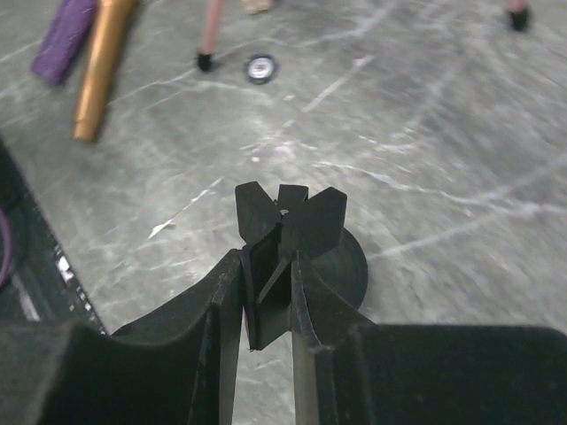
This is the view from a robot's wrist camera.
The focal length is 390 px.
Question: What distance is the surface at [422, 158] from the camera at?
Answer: 400 mm

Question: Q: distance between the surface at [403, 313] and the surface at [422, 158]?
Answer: 160 mm

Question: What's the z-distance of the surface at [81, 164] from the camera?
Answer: 487 mm

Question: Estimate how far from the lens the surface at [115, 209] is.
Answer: 464 mm

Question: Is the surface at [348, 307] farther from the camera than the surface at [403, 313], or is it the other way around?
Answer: The surface at [403, 313]

